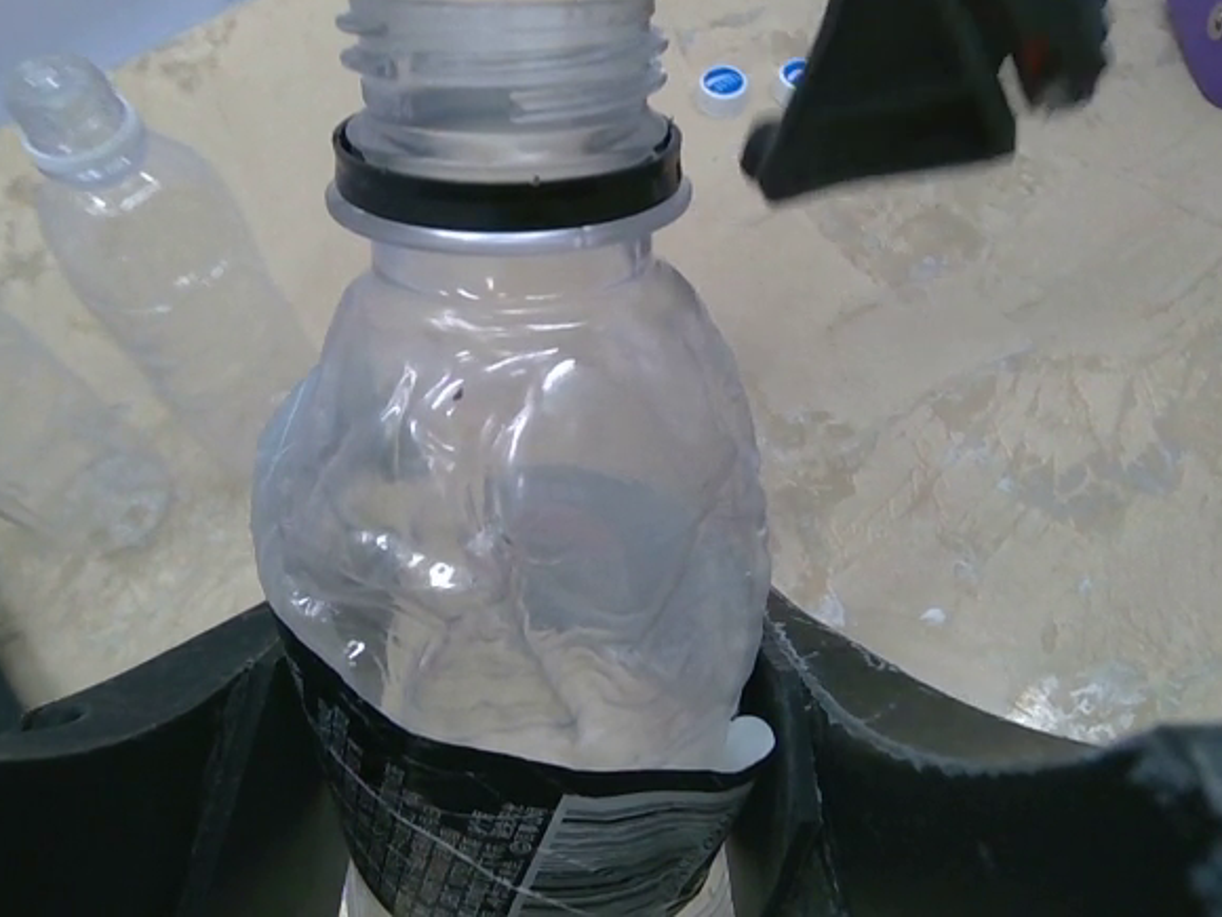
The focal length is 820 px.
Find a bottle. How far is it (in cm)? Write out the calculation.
Pixel: (144, 226)
Opposite edges: (87, 306), (230, 199)
Span in the image = √((230 - 87)² + (306 - 199)²) = 179 px
Real span ≈ 5.8 cm
Depth = focal length · real span / span in the image = 820 · 5.8 / 179 = 26.6 cm
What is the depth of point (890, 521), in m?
0.377
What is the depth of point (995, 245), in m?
0.451
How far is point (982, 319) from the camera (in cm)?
42.8
